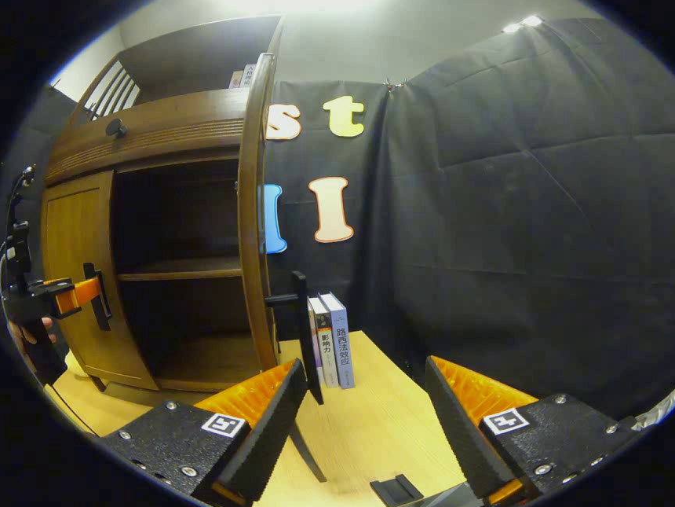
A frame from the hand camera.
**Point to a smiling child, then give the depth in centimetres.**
This photo doesn't show any smiling child.

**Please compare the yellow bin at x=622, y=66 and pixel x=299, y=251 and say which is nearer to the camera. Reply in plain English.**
I can't spot any yellow bin.

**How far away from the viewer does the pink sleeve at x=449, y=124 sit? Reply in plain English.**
I'd need a view that shows the pink sleeve, and this one doesn't.

